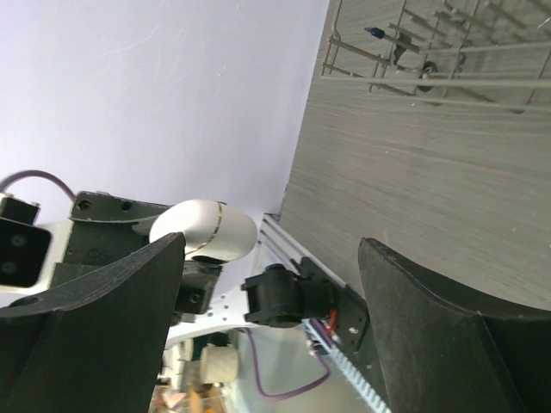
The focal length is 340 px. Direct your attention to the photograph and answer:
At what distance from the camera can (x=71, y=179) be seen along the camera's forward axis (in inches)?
24.79

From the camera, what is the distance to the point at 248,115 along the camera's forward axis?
2.415ft

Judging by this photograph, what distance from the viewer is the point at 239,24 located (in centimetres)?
66.9

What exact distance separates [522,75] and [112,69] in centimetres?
61.5

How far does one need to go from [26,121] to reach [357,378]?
684 mm

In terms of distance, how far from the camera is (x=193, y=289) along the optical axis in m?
0.22

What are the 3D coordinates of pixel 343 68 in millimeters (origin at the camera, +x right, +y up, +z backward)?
(119, 245, -597)

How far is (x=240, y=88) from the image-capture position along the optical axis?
0.71m

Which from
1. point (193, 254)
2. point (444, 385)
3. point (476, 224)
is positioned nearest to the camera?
point (444, 385)

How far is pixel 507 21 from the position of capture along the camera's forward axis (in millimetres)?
347

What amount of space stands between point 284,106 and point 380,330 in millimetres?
698

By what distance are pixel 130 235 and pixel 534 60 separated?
0.40 metres

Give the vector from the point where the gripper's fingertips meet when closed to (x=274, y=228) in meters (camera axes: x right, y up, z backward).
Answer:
(-0.003, -0.034, -0.634)

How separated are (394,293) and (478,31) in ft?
1.30

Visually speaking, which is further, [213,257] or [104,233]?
[104,233]

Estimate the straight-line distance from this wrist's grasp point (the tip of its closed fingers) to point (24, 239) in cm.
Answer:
18.4

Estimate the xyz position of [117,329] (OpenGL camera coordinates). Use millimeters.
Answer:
(-42, -33, -89)

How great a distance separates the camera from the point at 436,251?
1.316 feet

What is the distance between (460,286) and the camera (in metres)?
0.09

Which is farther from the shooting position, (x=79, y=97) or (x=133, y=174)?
(x=133, y=174)

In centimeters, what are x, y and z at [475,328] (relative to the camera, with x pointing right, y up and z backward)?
(3.7, -2.3, -6.3)

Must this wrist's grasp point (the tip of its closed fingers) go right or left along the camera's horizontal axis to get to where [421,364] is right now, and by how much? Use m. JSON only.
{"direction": "right", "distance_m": 0.040}

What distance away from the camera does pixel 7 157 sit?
1.888 feet

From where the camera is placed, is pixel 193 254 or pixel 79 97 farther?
pixel 79 97

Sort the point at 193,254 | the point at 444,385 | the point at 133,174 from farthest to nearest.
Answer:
the point at 133,174, the point at 193,254, the point at 444,385

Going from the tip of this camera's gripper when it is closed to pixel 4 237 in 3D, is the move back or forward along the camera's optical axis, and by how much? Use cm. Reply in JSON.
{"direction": "forward", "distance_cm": 6.6}
